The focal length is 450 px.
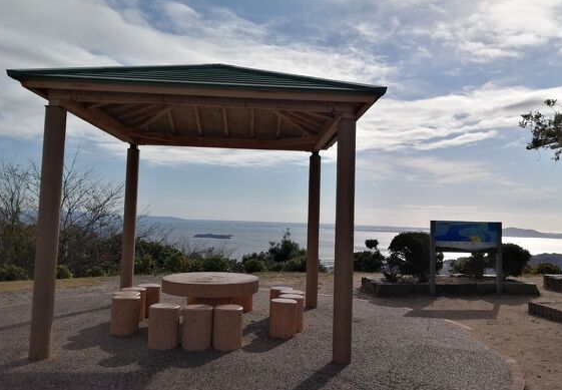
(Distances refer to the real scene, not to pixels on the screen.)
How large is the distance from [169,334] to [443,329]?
4.41m

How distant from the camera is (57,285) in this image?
11.7 metres

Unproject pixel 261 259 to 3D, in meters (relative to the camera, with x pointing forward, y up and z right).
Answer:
(20.28, -2.87, -0.85)

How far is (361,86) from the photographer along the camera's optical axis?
210 inches

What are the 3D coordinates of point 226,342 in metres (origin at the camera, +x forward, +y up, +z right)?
(5.71, -1.85, -0.68)

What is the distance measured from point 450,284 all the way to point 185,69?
10000mm

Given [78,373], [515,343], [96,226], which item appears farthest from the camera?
[96,226]

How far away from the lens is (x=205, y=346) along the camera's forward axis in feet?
18.9

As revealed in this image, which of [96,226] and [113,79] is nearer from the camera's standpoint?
[113,79]

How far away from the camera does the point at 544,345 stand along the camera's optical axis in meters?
7.35

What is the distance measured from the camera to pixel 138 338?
624 centimetres

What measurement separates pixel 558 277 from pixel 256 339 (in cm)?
1170

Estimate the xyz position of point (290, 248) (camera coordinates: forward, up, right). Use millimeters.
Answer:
(20903, -2449, 421)

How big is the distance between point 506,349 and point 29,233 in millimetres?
16049

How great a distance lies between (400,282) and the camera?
12961 mm

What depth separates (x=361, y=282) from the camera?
47.2ft

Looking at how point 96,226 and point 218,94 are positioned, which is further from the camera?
point 96,226

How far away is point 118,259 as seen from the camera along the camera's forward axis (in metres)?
18.8

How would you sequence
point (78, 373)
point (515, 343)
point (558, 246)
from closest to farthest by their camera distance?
point (78, 373) < point (515, 343) < point (558, 246)

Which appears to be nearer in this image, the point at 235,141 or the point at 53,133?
the point at 53,133

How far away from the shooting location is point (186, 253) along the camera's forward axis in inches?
888

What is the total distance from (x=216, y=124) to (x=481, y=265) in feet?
32.2

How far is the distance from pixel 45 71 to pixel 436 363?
5.72 metres
